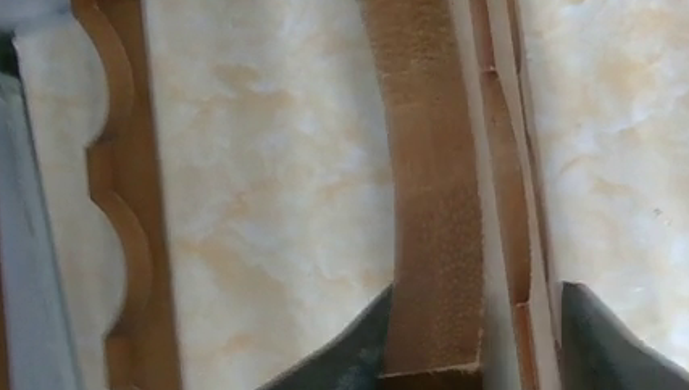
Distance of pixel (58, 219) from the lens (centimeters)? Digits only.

44.0

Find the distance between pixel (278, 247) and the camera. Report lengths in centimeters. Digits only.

39.1

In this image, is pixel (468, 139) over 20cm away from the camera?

No

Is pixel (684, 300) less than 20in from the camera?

Yes

